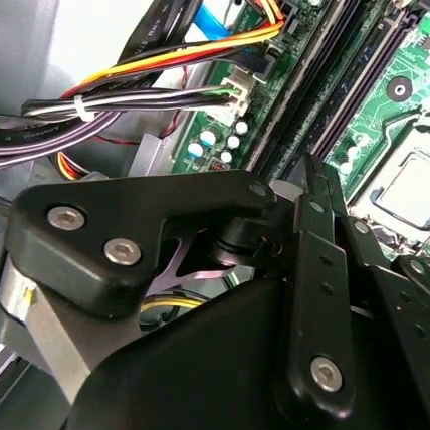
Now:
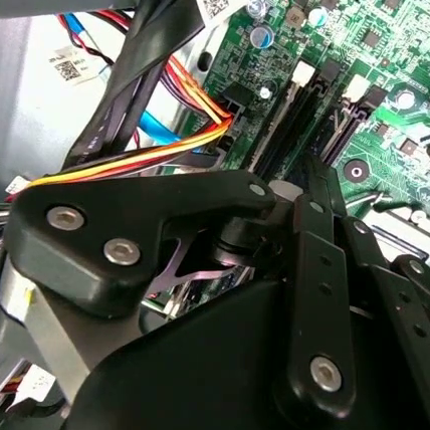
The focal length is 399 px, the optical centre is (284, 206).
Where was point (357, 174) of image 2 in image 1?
[400, 92]
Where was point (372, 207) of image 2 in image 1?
[414, 127]
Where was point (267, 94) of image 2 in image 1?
[317, 1]
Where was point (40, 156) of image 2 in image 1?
hidden
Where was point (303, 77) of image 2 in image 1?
out of view
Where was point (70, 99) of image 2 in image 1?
[111, 24]
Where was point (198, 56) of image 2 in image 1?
out of view
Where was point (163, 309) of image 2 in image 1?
hidden
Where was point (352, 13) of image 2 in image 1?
out of view
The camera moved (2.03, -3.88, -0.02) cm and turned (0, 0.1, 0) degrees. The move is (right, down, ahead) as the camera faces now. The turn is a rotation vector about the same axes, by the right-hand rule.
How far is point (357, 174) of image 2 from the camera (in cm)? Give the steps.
In image 1: (400, 92)
Lens distortion: small
With the camera's turn undone = (400, 92) rotated by (0, -0.1, 0) degrees = (399, 92)
Shift in y = 92 − 174 = -82 px
Pixels from centre = 92 − 206 = -114 px
Depth = (focal length × move down − pixels from centre × move ahead) ÷ shift = (399 × (-3.88) − (-114) × (-0.02)) ÷ (-82) = (-1548.12 − 2.28) ÷ (-82) = -1550.4 ÷ (-82) = 18.9 cm
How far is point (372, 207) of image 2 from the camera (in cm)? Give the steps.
In image 1: (414, 127)
Lens distortion: small
With the camera's turn undone = (414, 127) rotated by (0, -0.1, 0) degrees = (413, 127)
Shift in y = 127 − 207 = -80 px
Pixels from centre = 127 − 206 = -79 px
Depth = (focal length × move down − pixels from centre × move ahead) ÷ shift = (399 × (-3.88) − (-79) × (-0.02)) ÷ (-80) = (-1548.12 − 1.58) ÷ (-80) = -1549.7 ÷ (-80) = 19.4 cm
